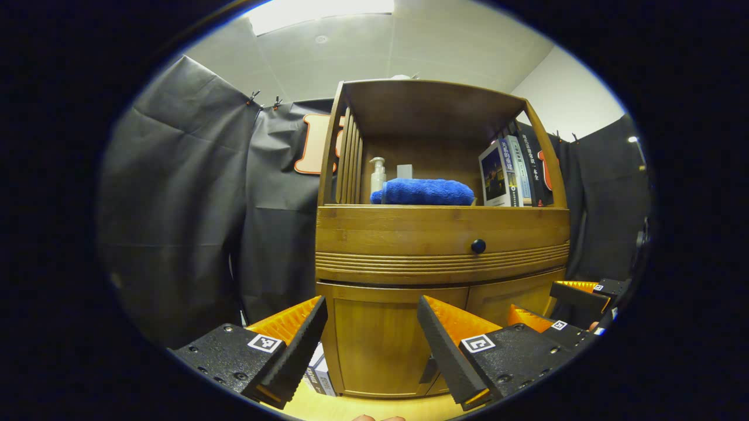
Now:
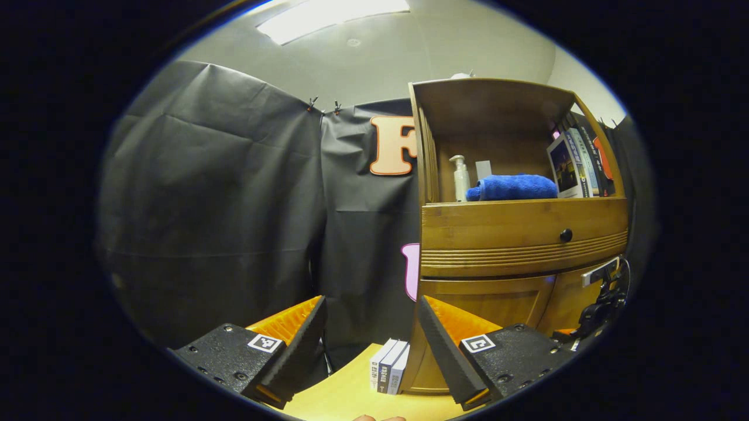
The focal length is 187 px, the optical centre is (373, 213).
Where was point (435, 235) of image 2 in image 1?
[328, 238]
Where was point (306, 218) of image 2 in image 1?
[225, 214]
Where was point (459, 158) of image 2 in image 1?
[378, 160]
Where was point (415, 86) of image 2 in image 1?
[345, 85]
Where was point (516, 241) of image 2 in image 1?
[418, 248]
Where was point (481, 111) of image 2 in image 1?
[414, 114]
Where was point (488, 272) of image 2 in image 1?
[386, 280]
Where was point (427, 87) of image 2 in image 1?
[359, 86]
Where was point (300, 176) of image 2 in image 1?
[224, 171]
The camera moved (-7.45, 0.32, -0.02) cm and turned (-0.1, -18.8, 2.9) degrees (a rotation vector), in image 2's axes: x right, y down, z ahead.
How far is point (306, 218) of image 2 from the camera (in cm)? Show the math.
Same point in image 1: (225, 214)
Lens distortion: too large to triangulate
Depth ~ 57.1 cm
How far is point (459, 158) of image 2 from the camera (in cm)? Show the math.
Same point in image 1: (378, 160)
Lens distortion: too large to triangulate
Depth ~ 50.3 cm
